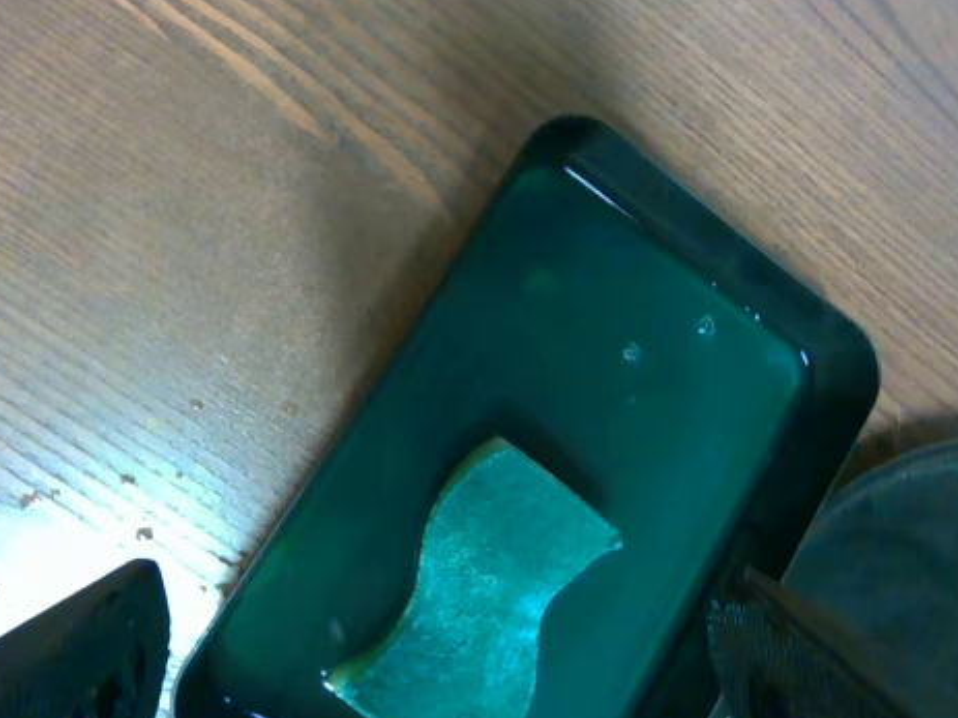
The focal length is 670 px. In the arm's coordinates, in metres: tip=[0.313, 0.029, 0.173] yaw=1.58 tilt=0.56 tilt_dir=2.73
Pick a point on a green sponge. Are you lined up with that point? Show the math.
Green sponge: pixel (516, 534)
Where the gripper would land: (328, 465)
Error right in the picture ≈ 0.069 m
Error up in the picture ≈ -0.025 m
Picture right, in the arm's axes = (cos(yaw), sin(yaw)) = (cos(1.58), sin(1.58)) = (-0.009, 1.000)
Picture up, in the arm's axes = (-sin(yaw), cos(yaw)) = (-1.000, -0.009)
Move = error right × picture right + error up × picture up = 0.069 × (-0.009, 1.000) + (-0.025) × (-1.000, -0.009) = (0.024, 0.069) m
New position = tip + move = (0.313, 0.029) + (0.024, 0.069) = (0.337, 0.098) m
Length of the move = √(0.024² + 0.069²) = 0.073 m
Lined up (within 0.02 m)? 0.073 ≥ 0.02, so no
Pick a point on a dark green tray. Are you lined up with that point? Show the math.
Dark green tray: pixel (623, 346)
Where the gripper would land: (328, 465)
Error right in the picture ≈ 0.128 m
Error up in the picture ≈ 0.051 m
Picture right, in the arm's axes = (cos(yaw), sin(yaw)) = (cos(1.58), sin(1.58)) = (-0.009, 1.000)
Picture up, in the arm's axes = (-sin(yaw), cos(yaw)) = (-1.000, -0.009)
Move = error right × picture right + error up × picture up = 0.128 × (-0.009, 1.000) + 0.051 × (-1.000, -0.009) = (-0.052, 0.128) m
New position = tip + move = (0.313, 0.029) + (-0.052, 0.128) = (0.261, 0.157) m
Length of the move = √((-0.052)² + 0.128²) = 0.138 m
Lined up (within 0.02 m)? 0.138 ≥ 0.02, so no
